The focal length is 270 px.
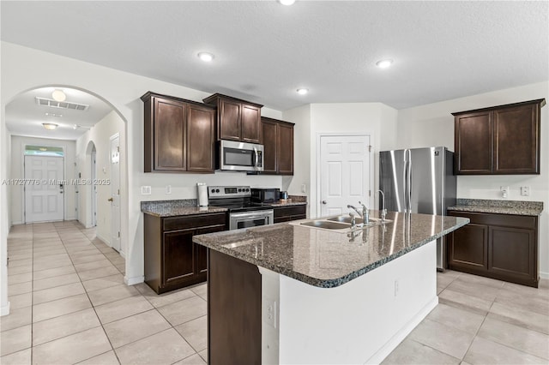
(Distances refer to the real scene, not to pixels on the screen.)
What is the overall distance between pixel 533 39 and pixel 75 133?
29.0ft

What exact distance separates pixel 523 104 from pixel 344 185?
250cm

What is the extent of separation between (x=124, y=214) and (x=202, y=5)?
259 centimetres

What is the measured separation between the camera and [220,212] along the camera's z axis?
3.39 meters

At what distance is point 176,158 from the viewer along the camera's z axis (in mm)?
3354

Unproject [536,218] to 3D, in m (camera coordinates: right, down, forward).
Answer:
(3.08, 0.43, 3.20)

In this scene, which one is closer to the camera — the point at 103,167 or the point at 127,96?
the point at 127,96

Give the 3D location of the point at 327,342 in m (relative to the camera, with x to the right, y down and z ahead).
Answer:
(0.28, 0.85, 1.45)

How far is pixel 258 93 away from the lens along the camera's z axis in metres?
4.09

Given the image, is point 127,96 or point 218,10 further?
point 127,96

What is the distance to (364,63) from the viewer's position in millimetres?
3012

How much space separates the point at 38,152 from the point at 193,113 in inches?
277

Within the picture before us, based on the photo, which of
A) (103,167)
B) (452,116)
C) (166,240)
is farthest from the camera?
(103,167)

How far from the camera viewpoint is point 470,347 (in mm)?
2068

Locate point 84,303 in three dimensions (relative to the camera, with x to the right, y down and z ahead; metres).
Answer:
(-1.93, 1.24, 2.77)

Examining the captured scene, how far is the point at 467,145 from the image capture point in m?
3.87

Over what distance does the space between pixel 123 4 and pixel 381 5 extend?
1901 millimetres

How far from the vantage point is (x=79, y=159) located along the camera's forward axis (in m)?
7.69

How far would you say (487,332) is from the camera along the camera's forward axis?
227 centimetres

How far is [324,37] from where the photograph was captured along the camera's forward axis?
246cm

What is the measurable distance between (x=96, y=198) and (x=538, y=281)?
8.34 meters

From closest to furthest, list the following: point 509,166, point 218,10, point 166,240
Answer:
point 218,10, point 166,240, point 509,166
